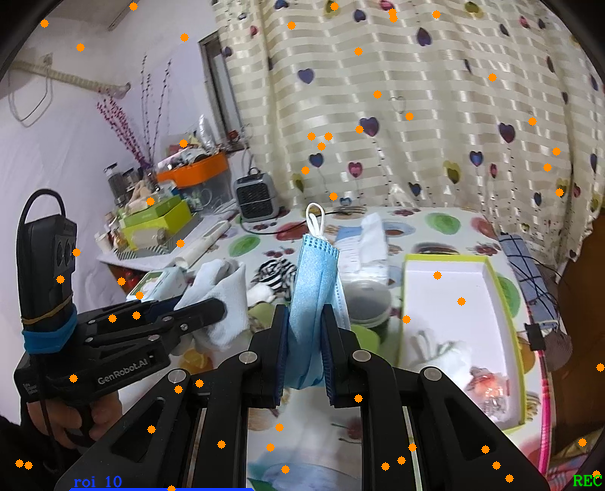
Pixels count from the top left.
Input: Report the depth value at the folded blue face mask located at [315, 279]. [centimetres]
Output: 12.1 centimeters.
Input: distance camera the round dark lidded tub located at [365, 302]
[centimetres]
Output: 26.0 centimeters.
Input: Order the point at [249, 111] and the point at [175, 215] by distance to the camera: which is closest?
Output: The point at [249, 111].
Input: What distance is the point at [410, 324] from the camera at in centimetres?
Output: 27.8 centimeters.
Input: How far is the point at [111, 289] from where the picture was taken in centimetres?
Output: 93.3 centimeters.
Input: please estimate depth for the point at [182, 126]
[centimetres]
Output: 81.5 centimeters.
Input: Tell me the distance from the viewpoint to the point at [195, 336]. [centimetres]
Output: 15.8 centimeters.
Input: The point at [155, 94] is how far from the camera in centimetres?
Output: 71.6 centimeters.
